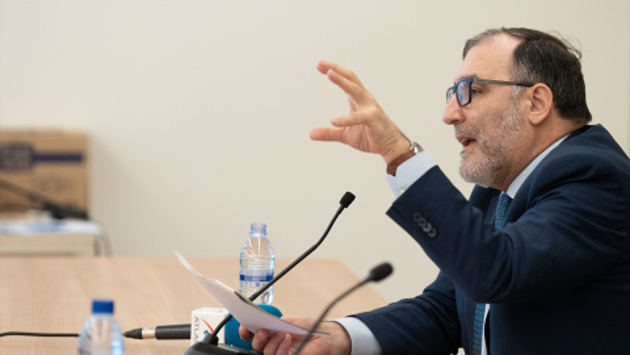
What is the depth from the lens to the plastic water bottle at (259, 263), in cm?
373.1
